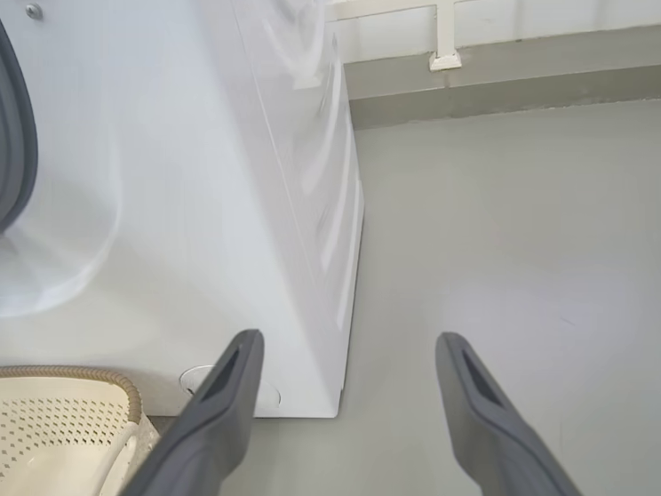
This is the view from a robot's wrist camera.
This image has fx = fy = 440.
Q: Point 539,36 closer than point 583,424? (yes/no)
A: No.
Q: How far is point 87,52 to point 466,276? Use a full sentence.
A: As the crow flies, point 87,52 to point 466,276 is 0.504 meters.
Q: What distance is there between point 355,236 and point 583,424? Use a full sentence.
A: From point 355,236 to point 583,424 it is 0.359 meters.
